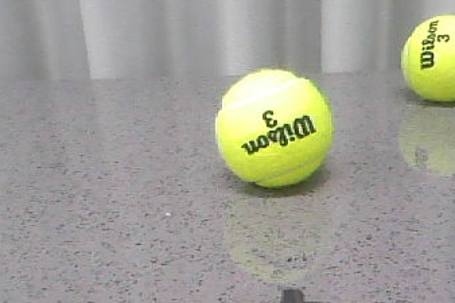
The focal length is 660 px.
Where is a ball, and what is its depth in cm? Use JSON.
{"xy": [273, 128], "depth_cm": 35.8}
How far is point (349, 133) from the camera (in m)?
0.48
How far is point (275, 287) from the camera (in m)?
0.29
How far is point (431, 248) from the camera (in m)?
0.32
